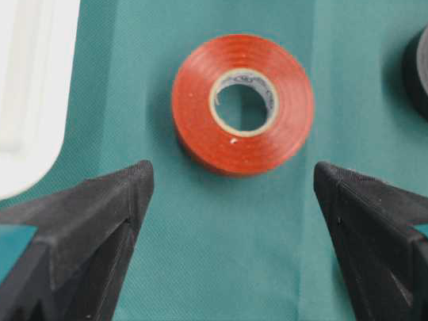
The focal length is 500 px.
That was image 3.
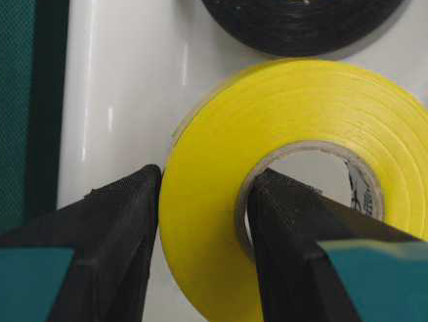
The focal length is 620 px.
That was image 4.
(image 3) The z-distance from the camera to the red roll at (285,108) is 0.263 m.
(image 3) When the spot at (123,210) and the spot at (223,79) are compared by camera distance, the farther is the spot at (223,79).
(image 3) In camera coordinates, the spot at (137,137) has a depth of 0.267 m.
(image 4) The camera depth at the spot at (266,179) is 0.131 m.
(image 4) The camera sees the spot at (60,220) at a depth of 0.114 m.
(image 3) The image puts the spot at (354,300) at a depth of 0.131 m.
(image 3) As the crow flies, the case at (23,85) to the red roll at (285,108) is 0.136 m.
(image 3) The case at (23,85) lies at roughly 0.262 m from the camera.
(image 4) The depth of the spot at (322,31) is 0.183 m.
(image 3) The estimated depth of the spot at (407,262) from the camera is 0.095 m.
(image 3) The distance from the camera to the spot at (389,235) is 0.104 m.
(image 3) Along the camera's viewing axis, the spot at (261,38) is 0.268 m out.
